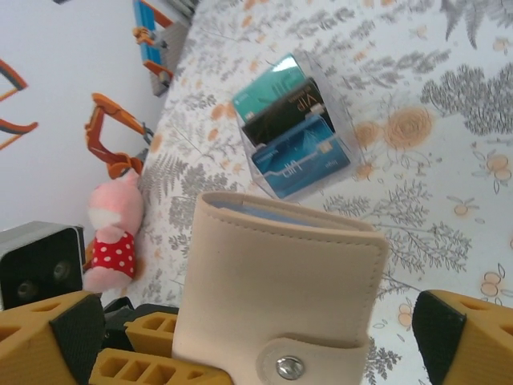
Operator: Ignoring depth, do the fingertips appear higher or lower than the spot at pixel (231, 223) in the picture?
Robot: The fingertips are lower in the picture.
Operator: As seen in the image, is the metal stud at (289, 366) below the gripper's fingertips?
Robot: Yes.
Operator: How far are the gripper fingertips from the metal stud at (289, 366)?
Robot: That's about 3.6 cm.
